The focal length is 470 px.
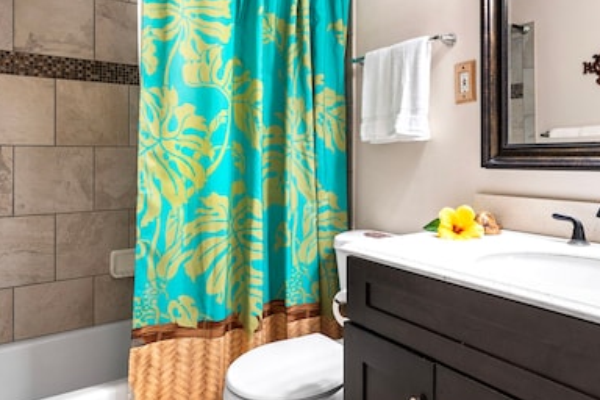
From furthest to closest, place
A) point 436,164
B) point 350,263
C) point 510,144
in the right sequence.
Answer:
point 436,164
point 510,144
point 350,263

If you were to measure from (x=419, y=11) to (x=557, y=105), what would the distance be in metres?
0.71

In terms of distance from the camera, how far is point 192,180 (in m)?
1.80

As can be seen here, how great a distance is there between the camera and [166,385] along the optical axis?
1.80 m

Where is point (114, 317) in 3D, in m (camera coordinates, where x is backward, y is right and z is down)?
(-2.45, -0.91, 0.58)

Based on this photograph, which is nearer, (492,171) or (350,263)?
(350,263)

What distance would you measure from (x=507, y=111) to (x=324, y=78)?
2.90 ft

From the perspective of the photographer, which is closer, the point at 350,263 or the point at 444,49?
the point at 350,263

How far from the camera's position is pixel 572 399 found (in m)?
0.73

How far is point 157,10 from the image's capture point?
5.65 feet

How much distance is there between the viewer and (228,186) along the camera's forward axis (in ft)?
6.09

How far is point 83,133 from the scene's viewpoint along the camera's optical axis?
2325mm

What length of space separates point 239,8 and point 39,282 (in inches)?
60.3

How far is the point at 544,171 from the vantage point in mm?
1376

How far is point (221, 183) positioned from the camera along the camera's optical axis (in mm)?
1823

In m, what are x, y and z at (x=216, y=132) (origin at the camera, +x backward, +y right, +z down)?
(-1.79, -0.31, -0.26)

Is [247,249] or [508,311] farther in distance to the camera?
[247,249]

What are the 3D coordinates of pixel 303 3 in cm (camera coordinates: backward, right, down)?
(-200, 2, -86)

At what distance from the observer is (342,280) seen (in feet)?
5.86

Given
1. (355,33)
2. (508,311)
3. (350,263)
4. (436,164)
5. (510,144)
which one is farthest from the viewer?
(355,33)

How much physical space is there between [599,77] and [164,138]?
1.43 meters

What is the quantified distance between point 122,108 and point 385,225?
1442mm

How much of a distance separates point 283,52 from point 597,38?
3.97 feet
